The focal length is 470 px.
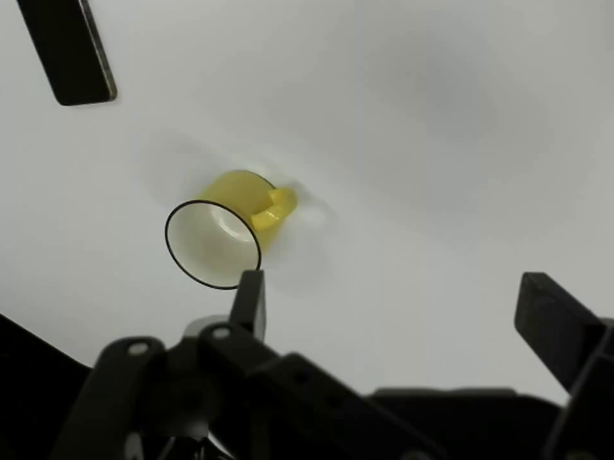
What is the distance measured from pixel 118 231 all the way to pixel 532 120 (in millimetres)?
471

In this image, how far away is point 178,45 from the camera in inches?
17.25

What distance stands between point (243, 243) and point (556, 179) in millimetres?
303

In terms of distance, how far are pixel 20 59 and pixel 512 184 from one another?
0.51 m

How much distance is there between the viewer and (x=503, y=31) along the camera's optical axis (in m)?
0.36

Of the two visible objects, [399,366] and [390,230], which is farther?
[399,366]

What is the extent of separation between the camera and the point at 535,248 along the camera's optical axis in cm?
43.7

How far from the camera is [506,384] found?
525 mm

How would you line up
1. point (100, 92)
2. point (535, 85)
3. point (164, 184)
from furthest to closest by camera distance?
point (164, 184) → point (100, 92) → point (535, 85)

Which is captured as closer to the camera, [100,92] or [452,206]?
[452,206]

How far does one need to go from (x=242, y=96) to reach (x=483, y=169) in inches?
9.07

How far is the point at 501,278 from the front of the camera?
1.517 ft

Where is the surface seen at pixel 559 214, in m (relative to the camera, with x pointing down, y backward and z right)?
(-0.014, -0.415, 0.223)

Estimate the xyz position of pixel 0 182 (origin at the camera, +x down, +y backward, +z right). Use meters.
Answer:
(-0.061, -0.602, -0.392)

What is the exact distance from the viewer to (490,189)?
1.380 ft

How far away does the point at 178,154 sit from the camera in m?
0.50

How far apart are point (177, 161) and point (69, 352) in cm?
44.0

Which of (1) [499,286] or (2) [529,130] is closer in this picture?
(2) [529,130]

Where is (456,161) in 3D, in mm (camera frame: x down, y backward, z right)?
(-60, -417, 132)

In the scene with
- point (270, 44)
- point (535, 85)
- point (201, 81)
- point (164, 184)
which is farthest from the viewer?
point (164, 184)

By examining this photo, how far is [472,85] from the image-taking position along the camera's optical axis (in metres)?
0.38

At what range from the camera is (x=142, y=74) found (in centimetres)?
46.5

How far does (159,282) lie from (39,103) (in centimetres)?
24.9
